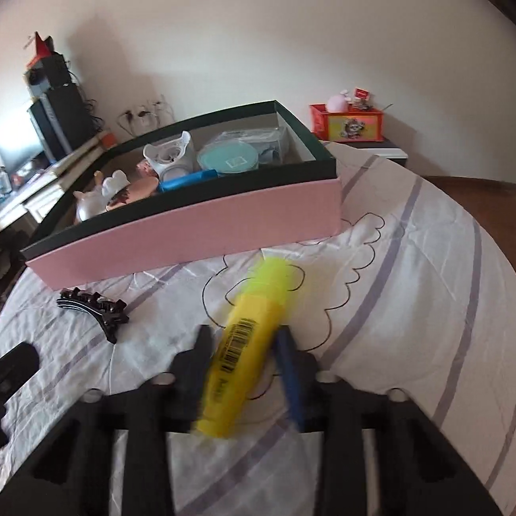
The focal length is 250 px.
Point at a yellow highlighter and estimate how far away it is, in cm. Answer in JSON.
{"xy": [257, 314], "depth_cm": 11.7}
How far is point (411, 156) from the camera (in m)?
1.154
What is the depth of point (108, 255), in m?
0.171
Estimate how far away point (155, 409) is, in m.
0.063
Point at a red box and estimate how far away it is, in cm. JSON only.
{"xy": [356, 124], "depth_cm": 90.1}
